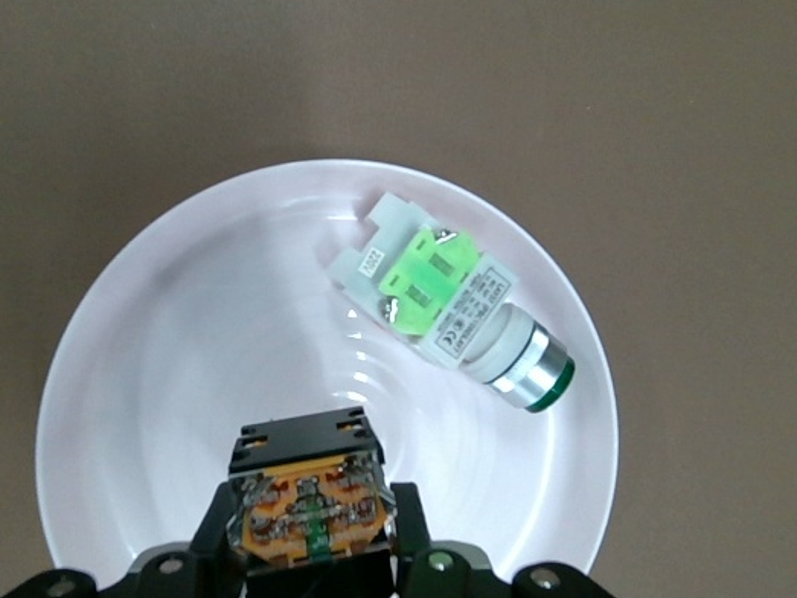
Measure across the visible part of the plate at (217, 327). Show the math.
Actual size ≈ 17.6 cm
Edges: (47, 376), (606, 366)
Size in the image = √((606 − 47)² + (376 − 366)²) = 559 px
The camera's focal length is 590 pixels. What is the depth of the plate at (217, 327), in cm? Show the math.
Depth = focal length × actual size / size in the image = 590 × 17.6 / 559 = 18.6 cm
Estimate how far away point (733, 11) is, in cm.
22.1
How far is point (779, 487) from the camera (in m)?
0.23
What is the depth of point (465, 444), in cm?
20.6
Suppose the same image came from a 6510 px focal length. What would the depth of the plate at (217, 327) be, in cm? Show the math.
Depth = focal length × actual size / size in the image = 6510 × 17.6 / 559 = 205.0 cm
